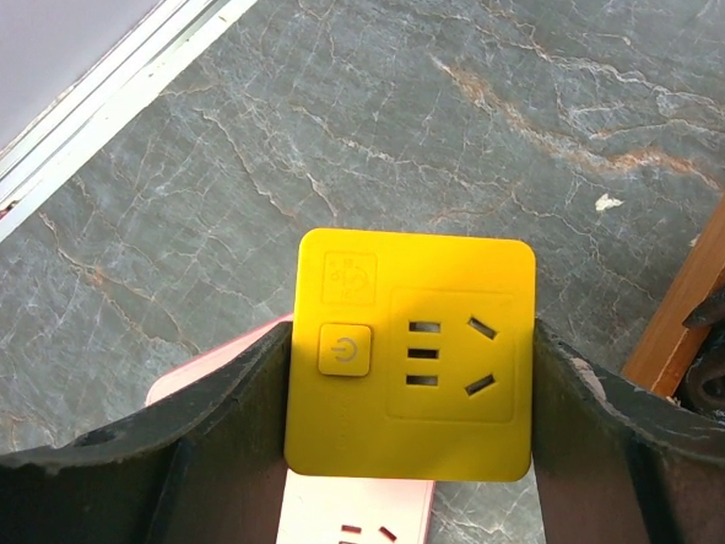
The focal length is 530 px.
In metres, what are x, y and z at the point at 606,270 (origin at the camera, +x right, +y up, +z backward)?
(0.102, 0.000, -0.212)

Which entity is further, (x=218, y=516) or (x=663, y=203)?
(x=663, y=203)

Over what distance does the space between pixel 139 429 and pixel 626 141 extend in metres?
0.208

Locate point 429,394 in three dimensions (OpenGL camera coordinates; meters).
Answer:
(0.016, -0.028, -0.121)

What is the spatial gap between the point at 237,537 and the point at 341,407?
0.035 meters

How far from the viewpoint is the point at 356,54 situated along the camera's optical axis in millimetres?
249

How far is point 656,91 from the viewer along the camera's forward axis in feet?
0.684

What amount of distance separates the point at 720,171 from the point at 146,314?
10.63 inches

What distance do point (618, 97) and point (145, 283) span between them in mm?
239

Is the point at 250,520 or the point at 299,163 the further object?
the point at 299,163

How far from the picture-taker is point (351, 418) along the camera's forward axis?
122 millimetres

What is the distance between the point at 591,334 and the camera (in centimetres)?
21.2

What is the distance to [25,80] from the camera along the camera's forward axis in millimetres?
326

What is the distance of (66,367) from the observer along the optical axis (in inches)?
11.34

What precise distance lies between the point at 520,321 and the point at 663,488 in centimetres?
6.2

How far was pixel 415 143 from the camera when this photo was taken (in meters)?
0.239

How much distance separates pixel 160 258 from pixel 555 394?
0.219 meters

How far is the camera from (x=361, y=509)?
20.3cm

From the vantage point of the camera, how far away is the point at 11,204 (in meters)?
0.319

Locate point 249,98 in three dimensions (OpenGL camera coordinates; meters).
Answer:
(-0.054, 0.084, -0.264)

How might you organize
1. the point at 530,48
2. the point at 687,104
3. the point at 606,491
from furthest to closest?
the point at 530,48 → the point at 687,104 → the point at 606,491

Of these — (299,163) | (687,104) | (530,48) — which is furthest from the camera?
(299,163)

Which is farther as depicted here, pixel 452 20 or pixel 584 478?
pixel 452 20
